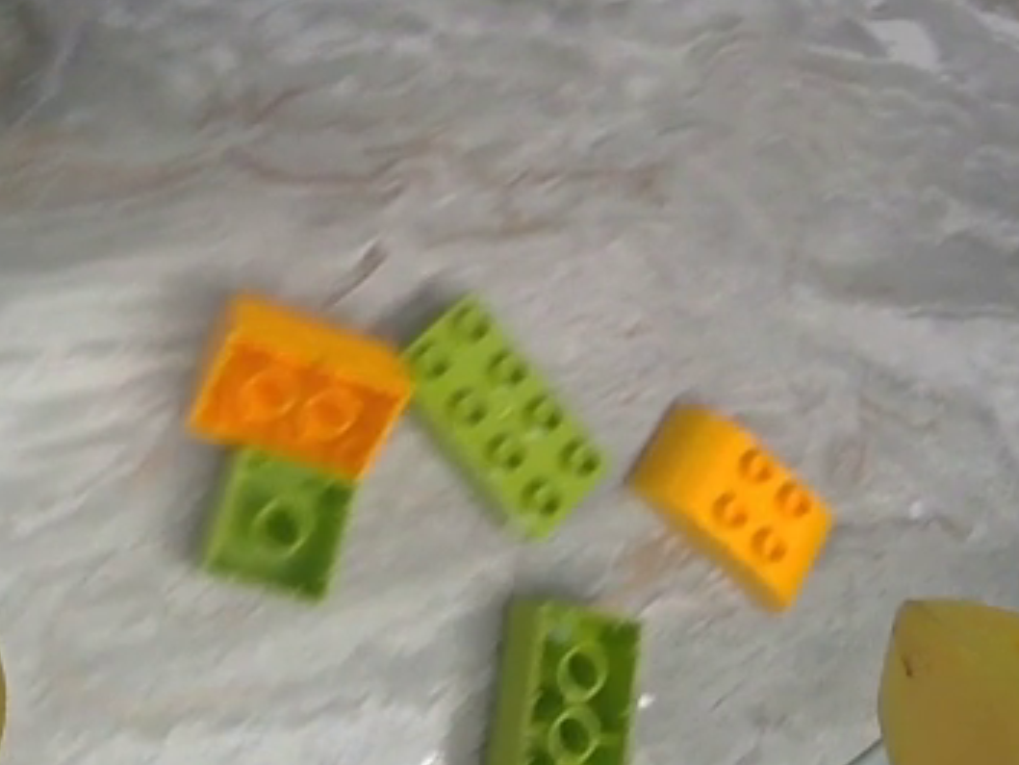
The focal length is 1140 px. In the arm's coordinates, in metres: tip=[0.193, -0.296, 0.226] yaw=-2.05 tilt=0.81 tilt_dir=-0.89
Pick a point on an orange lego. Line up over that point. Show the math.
Orange lego: pixel (702, 474)
Where the gripper would land: (116, 599)
Gap right in the picture ≈ 0.162 m
Gap up in the picture ≈ 0.033 m
Picture right, in the arm's axes = (cos(yaw), sin(yaw)) = (cos(-2.05), sin(-2.05)) = (-0.461, -0.887)
Picture up, in the arm's axes = (-sin(yaw), cos(yaw)) = (0.887, -0.461)
Move = gap right × picture right + gap up × picture up = 0.162 × (-0.461, -0.887) + 0.033 × (0.887, -0.461) = (-0.045, -0.159) m
Goal = tip + move = (0.193, -0.296) + (-0.045, -0.159) = (0.148, -0.455) m
Distance to move = √((-0.045)² + (-0.159)²) = 0.165 m
Already lined up (within 0.02 m)? 0.165 ≥ 0.02, so no
